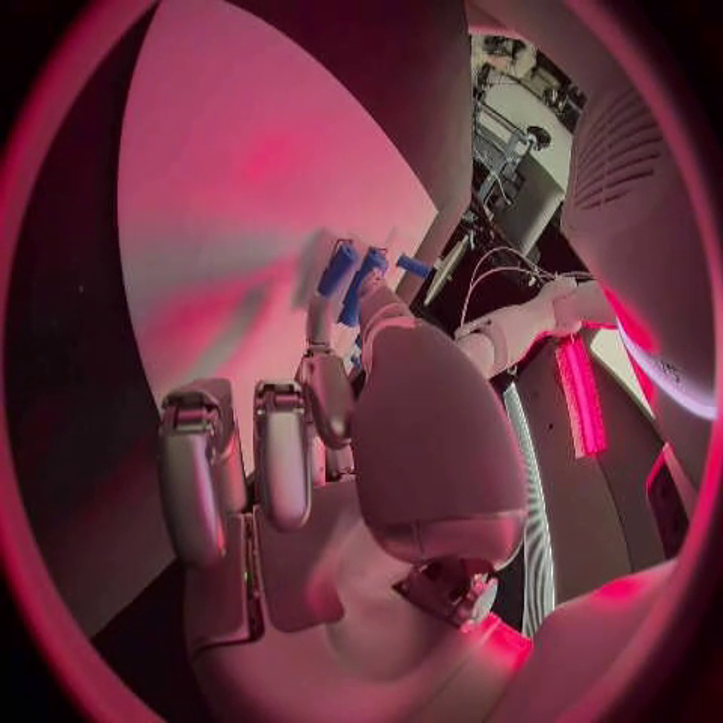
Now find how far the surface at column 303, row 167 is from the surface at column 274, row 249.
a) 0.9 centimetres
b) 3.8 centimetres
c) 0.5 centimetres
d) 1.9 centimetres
b
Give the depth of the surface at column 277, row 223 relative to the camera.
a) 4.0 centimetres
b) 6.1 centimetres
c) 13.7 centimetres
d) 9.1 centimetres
d
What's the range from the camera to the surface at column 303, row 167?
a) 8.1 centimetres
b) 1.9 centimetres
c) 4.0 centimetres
a
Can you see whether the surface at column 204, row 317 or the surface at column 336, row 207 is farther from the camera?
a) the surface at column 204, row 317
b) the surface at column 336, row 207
b
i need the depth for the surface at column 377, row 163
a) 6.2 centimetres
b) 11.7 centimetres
b
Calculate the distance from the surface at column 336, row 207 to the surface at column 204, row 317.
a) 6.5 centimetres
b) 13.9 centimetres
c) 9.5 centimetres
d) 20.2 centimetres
c
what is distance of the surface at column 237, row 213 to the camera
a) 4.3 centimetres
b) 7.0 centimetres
b
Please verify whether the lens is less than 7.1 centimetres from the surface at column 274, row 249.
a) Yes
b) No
b
